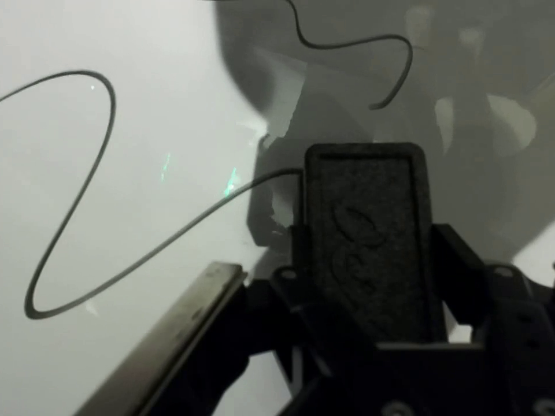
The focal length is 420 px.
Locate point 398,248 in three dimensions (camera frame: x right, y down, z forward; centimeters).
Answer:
(4.3, 1.4, 14.8)

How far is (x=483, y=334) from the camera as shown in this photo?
0.349ft

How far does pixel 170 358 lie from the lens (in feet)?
0.293

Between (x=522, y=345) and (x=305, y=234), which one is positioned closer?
(x=522, y=345)

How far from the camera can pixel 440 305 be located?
14.2 cm

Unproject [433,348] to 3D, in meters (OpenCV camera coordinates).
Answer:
(0.035, 0.032, 0.094)

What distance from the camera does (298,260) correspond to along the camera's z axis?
0.435 feet

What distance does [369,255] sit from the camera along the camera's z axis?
0.483ft

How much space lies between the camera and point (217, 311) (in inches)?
4.11

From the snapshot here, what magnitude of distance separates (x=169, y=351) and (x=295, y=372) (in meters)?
0.034

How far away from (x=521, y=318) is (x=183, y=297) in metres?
0.082

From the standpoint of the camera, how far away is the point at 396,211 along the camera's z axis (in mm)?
153

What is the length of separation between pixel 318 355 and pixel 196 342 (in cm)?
2.7

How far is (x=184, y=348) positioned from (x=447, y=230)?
10.5 centimetres

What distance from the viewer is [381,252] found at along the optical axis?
5.80 inches

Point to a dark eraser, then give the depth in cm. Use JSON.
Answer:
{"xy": [369, 231], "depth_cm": 15.1}

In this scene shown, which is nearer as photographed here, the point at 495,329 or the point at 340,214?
the point at 495,329
